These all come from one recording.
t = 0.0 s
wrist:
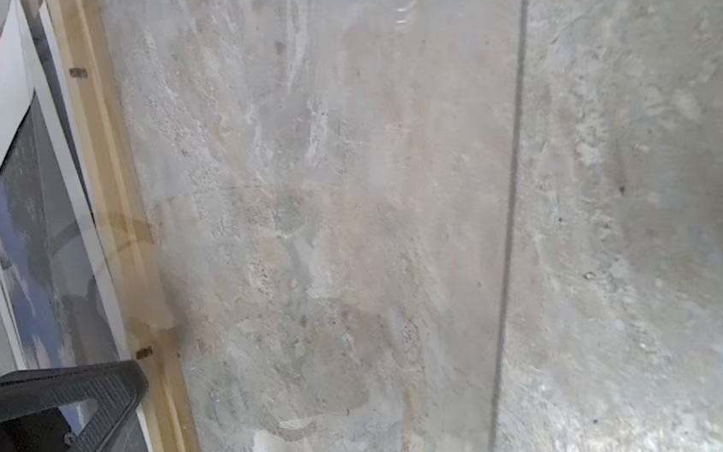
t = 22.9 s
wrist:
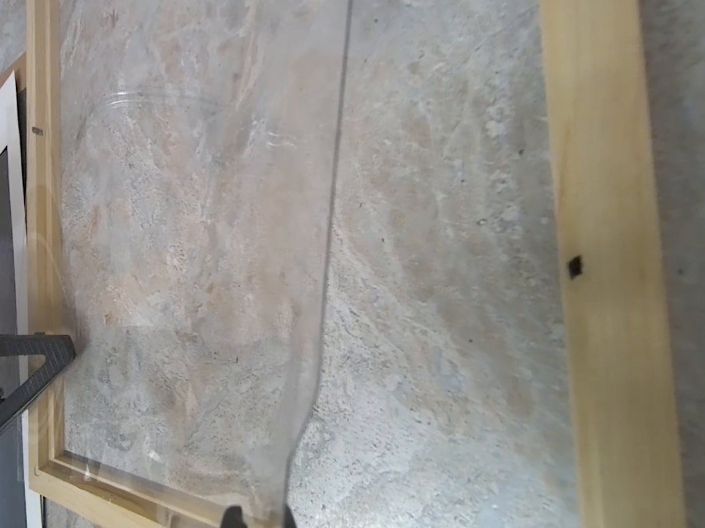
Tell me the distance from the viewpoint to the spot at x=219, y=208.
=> I'd estimate 211 millimetres.
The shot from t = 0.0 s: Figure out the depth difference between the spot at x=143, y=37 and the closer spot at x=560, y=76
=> I'd say 161 millimetres.
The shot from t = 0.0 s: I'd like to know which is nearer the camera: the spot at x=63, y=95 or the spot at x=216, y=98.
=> The spot at x=216, y=98 is nearer the lens.
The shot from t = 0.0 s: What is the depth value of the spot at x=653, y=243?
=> Looks like 116 millimetres.
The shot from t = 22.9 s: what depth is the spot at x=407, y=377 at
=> Around 163 millimetres.
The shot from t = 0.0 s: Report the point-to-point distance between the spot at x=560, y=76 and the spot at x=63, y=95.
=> 332 millimetres
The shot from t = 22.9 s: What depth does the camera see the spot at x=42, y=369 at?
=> Roughly 255 millimetres.
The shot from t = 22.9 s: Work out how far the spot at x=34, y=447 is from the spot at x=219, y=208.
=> They're about 216 millimetres apart.
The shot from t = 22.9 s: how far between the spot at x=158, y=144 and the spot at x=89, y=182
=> I get 76 millimetres.
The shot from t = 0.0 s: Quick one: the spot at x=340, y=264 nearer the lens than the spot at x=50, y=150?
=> Yes
